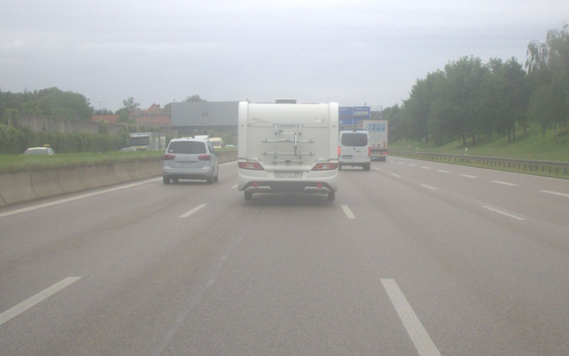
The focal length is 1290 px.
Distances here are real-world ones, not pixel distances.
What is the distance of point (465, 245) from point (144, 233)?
5379 millimetres

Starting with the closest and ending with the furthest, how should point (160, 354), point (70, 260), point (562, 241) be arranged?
point (160, 354) → point (70, 260) → point (562, 241)

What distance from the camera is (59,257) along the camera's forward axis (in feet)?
55.2

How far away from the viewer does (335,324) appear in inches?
431

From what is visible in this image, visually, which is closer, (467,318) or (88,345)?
(88,345)

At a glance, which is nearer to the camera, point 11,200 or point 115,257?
point 115,257

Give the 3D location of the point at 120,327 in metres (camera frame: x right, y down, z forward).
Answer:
(-1.35, 1.23, 10.70)

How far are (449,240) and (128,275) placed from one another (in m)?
7.25

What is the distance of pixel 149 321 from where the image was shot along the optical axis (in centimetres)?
1105

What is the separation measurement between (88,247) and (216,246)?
186 cm

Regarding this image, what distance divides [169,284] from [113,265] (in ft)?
7.30

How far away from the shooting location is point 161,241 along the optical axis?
19.5 meters

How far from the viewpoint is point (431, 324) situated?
11.0 metres

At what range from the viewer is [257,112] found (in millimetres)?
30084

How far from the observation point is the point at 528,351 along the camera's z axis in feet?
31.3

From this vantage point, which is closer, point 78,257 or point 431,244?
point 78,257

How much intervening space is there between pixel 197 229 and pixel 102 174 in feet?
65.2

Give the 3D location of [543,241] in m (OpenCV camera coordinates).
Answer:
(4.10, 0.99, 20.32)

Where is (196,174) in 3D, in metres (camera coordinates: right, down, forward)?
(-3.12, -0.13, 45.73)

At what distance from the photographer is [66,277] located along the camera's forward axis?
1453 centimetres

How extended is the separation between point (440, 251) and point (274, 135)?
39.1 feet

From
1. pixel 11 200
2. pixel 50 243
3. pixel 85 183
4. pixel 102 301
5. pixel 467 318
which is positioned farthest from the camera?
pixel 85 183

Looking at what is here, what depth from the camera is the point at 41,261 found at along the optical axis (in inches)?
640
